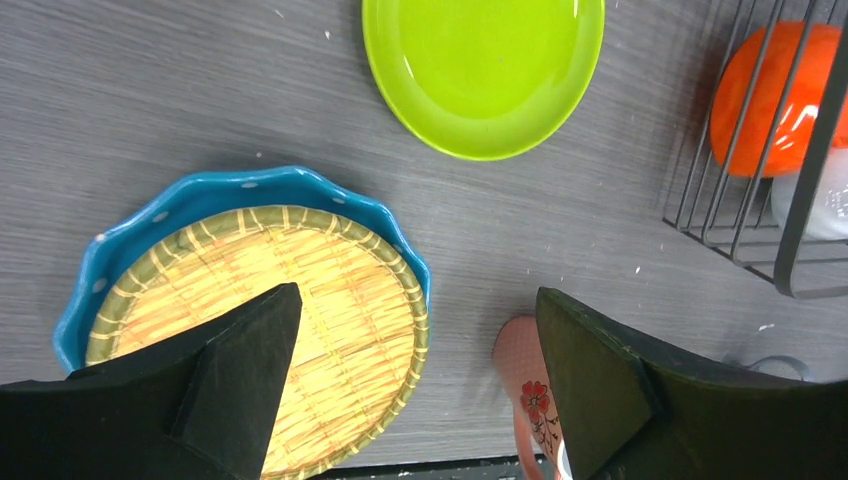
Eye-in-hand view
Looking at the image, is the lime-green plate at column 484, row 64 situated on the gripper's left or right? Right.
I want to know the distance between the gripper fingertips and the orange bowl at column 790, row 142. Approximately 29.3 cm.
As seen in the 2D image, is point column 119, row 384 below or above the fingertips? Below.
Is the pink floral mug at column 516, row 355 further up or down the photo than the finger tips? Down.
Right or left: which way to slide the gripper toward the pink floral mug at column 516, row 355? Right.
